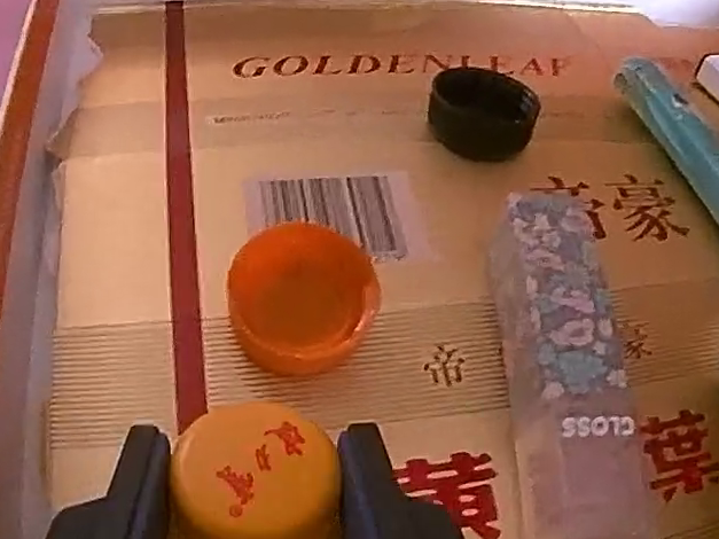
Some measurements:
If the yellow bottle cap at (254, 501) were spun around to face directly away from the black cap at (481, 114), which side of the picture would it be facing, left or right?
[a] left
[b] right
a
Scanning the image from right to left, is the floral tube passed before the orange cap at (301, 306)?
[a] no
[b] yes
b
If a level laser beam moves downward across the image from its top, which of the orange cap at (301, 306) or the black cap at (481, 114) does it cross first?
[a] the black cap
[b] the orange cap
a
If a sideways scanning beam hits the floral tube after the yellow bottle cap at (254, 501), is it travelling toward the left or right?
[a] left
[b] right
b
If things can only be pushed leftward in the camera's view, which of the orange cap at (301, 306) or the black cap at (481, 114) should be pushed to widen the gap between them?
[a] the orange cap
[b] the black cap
a
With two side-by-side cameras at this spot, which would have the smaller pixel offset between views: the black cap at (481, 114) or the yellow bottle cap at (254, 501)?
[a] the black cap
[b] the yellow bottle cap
a
